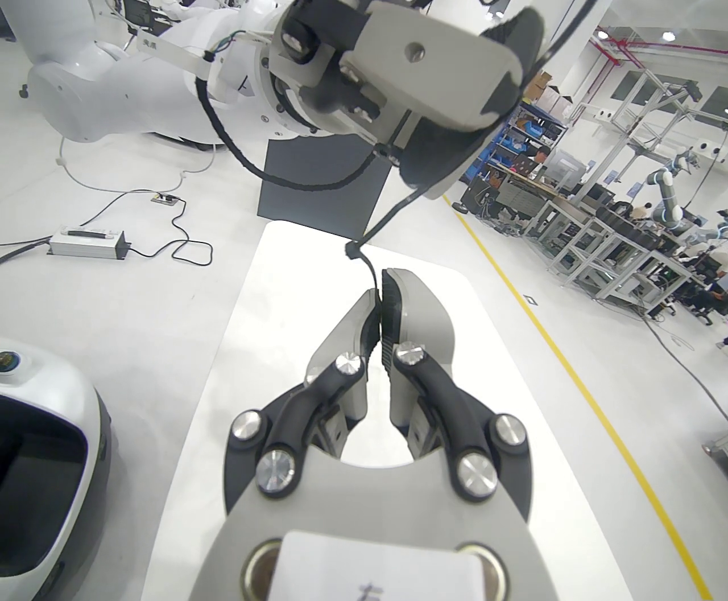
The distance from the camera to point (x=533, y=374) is 1.75 m.
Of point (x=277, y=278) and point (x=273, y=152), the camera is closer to point (x=277, y=278).
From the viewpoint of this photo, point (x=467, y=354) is 0.59 m away.
